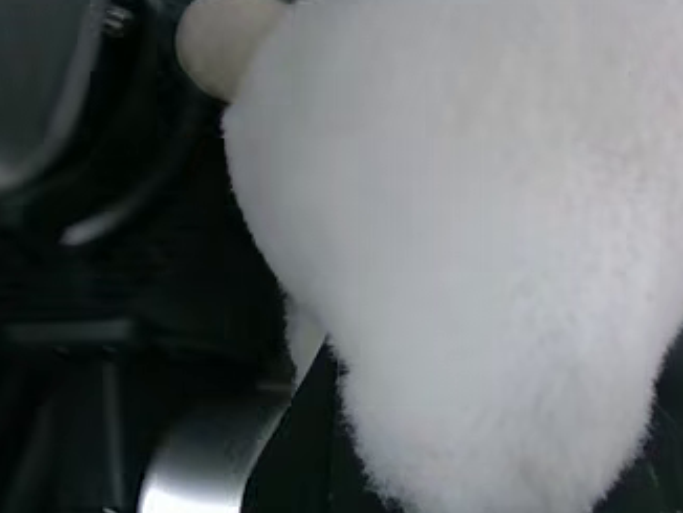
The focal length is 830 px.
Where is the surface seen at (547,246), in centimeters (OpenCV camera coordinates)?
(1.5, -0.1, 6.1)

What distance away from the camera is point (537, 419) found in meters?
0.061

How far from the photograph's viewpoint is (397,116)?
6.6 centimetres

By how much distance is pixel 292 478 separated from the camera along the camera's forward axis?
0.064 metres

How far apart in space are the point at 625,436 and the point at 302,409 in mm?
26

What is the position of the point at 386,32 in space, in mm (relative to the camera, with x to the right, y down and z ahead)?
(4, -19, 69)

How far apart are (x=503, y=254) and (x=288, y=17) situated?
0.123 ft

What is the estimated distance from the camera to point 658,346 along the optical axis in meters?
0.064

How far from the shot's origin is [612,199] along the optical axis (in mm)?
62

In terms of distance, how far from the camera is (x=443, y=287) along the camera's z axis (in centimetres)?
6.2

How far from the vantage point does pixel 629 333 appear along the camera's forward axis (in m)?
0.062

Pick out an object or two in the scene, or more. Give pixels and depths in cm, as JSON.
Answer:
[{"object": "white fluffy wad", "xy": [495, 220], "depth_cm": 6.1}]

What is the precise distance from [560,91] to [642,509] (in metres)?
0.032

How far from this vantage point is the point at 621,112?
63 millimetres
